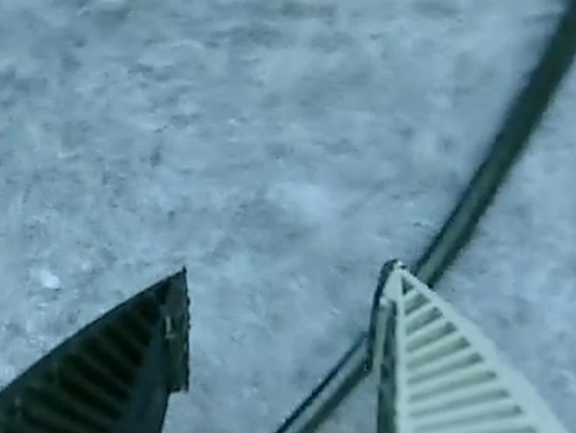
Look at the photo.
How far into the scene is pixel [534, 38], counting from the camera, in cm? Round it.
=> approx. 13 cm
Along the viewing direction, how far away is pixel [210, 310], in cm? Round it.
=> approx. 14 cm
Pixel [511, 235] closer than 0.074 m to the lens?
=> no
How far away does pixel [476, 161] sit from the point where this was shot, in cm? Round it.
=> approx. 14 cm
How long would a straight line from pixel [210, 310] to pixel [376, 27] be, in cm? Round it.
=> approx. 6 cm
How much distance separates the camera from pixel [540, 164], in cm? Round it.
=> approx. 14 cm
